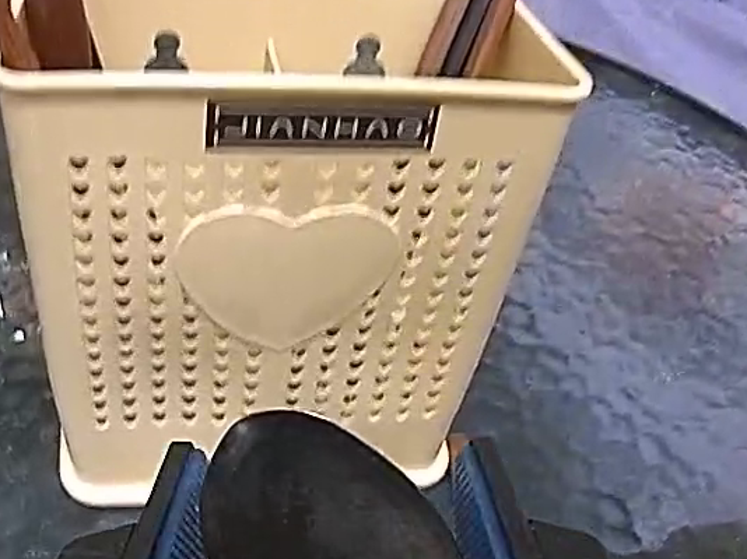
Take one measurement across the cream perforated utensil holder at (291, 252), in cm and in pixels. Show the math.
Physical span ≈ 13.1 cm
Edges: (24, 241), (538, 204)
Span in the image = √((538 - 24)² + (241 - 204)²) = 515 px
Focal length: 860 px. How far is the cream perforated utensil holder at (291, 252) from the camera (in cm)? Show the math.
Depth = focal length × physical span / span in the image = 860 × 13.1 / 515 = 21.9 cm
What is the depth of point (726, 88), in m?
0.71
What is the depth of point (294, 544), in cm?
12.1
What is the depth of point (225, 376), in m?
0.24
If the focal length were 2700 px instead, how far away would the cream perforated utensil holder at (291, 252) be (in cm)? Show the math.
Depth = focal length × physical span / span in the image = 2700 × 13.1 / 515 = 68.7 cm
